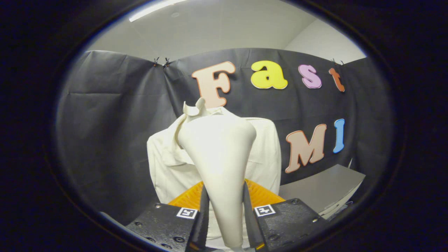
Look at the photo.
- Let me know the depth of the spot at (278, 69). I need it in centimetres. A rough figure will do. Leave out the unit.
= 58
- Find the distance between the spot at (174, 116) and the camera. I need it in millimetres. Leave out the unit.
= 697
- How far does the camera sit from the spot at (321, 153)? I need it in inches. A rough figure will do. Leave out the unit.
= 23
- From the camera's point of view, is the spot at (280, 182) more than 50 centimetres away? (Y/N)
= Y
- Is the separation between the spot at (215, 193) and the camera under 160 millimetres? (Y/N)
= Y
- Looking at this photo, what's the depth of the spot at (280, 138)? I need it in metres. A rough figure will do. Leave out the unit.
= 0.62
